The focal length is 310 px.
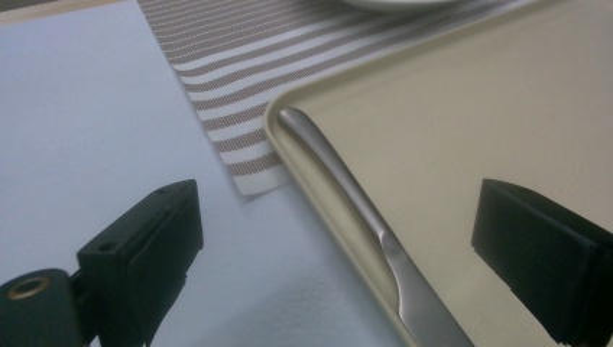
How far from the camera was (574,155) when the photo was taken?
0.637ft

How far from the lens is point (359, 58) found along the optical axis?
25.8 centimetres

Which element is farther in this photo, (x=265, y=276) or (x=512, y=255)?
(x=265, y=276)

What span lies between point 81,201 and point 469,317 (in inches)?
8.31

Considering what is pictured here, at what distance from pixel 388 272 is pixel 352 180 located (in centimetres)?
5.5

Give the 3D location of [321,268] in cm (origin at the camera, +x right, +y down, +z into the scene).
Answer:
(0.7, 4.7, 15.5)

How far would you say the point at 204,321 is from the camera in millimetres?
140

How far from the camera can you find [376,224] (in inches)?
6.52

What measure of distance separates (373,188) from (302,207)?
42 mm

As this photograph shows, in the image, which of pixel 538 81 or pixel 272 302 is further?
pixel 538 81

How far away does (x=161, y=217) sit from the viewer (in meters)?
0.07

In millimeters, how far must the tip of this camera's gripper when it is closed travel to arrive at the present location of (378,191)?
73

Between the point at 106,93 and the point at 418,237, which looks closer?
the point at 418,237

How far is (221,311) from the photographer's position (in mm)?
143

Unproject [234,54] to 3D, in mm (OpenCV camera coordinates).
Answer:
(-61, -101, 264)

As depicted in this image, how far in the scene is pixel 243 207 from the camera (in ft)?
0.57

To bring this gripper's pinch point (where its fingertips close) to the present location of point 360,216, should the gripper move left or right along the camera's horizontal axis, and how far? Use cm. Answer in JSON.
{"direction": "right", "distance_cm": 2.0}

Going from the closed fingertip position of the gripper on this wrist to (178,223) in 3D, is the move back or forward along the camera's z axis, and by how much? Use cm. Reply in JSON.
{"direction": "back", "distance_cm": 3.4}

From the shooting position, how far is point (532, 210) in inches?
2.88

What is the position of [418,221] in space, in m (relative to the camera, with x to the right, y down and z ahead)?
(0.060, 0.026, 0.168)

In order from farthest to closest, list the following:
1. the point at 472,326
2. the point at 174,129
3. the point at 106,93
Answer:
the point at 106,93
the point at 174,129
the point at 472,326

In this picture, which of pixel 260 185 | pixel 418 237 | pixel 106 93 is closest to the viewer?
pixel 418 237

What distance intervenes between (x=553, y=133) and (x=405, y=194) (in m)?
0.12

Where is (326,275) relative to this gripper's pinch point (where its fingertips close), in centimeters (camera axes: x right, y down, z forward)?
(0.0, 4.2, 3.9)

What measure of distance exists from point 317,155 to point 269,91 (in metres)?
0.07

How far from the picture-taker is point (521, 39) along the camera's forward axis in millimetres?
270

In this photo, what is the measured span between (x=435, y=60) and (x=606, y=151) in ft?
0.42
